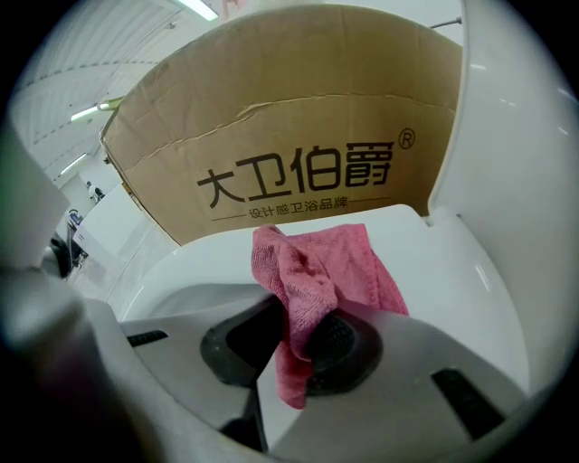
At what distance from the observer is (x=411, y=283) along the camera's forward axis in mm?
81

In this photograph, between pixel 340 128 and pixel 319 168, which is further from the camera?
pixel 319 168

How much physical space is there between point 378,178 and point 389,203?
6.5 cm

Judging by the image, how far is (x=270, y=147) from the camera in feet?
0.60

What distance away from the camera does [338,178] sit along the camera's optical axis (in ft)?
0.71

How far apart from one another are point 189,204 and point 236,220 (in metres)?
0.11

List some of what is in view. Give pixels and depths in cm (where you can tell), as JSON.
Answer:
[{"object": "box", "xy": [298, 118], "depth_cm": 15.4}, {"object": "seat", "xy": [452, 290]}, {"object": "cloth", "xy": [311, 270]}]

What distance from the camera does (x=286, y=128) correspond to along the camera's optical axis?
0.539 ft

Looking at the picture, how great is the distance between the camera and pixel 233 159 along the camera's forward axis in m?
0.19

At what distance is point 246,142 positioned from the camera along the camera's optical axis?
17.6 cm

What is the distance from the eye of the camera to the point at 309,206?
0.26m

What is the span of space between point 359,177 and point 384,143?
0.07 m

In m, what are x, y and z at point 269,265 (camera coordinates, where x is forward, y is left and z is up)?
(0.103, 0.018, -0.029)

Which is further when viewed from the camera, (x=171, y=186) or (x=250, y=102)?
(x=171, y=186)

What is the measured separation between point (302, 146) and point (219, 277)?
19.9 cm

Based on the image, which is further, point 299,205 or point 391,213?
point 299,205

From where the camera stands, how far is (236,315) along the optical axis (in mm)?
67

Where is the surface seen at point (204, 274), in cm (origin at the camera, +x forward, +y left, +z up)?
(13.1, 9.6, -5.2)
